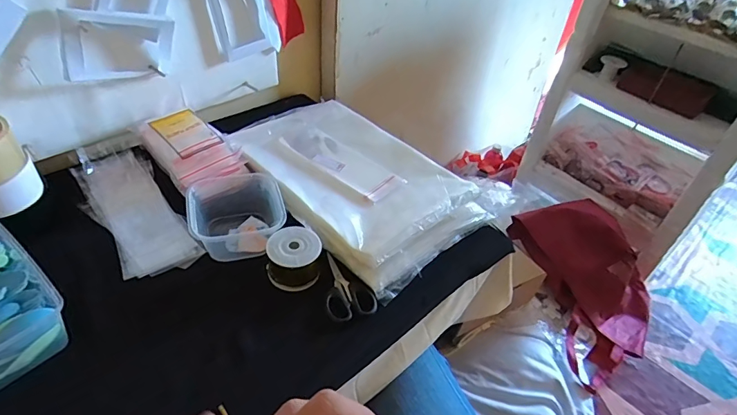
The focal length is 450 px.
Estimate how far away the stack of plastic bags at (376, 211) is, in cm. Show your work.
Endpoints: (269, 117), (422, 269)
Real size ≈ 34.1 cm
Apparent size = sqrt((422 - 269)^2 + (269 - 117)^2) = 216 px
Distance from the camera = focal length * real size / apparent size = 450 * 34.1 / 216 = 71.0 cm
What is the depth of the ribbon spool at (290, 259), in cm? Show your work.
Endpoints: (294, 226), (294, 291)
Real size ≈ 8.3 cm
Apparent size = 291 - 226 = 65 px
Distance from the camera = focal length * real size / apparent size = 450 * 8.3 / 65 = 57.5 cm
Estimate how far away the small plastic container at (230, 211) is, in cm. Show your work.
Endpoints: (186, 217), (287, 217)
Real size ≈ 13.8 cm
Apparent size = 287 - 186 = 101 px
Distance from the camera = focal length * real size / apparent size = 450 * 13.8 / 101 = 61.5 cm
